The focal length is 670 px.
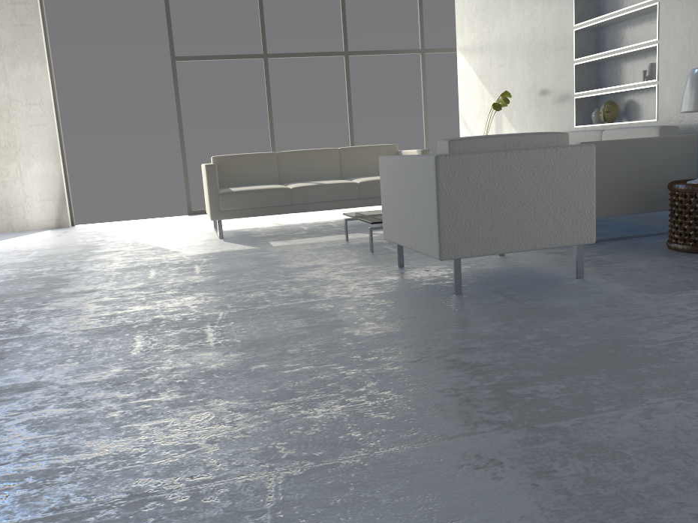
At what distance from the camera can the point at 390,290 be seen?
118 inches

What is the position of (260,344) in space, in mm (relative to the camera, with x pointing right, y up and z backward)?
(-306, -287, -2294)

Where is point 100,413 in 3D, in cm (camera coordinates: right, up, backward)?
(-66, -40, -176)

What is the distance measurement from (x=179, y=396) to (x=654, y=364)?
4.34 ft

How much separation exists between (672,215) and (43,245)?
4.83 m

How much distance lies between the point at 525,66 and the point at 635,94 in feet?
4.09

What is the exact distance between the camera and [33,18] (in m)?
6.87

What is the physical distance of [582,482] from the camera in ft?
4.08

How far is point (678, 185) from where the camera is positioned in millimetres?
3409

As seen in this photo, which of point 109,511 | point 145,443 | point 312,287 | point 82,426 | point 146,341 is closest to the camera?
point 109,511

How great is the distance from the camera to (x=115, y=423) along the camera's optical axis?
5.53 feet

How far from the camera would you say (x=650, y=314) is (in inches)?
91.6

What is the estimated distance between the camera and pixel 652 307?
242 centimetres

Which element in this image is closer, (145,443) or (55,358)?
(145,443)

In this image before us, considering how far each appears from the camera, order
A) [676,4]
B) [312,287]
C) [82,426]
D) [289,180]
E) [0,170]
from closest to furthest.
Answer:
[82,426] < [312,287] < [676,4] < [289,180] < [0,170]

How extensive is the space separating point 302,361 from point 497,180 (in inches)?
48.6

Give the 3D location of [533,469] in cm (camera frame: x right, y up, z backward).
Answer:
(36, -41, -130)

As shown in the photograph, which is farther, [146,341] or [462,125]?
[462,125]

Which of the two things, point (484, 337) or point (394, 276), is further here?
point (394, 276)

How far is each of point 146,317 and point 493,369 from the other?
1.58 metres

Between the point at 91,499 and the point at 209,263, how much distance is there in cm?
290

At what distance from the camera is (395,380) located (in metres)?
1.85

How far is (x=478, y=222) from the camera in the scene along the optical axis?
2795mm
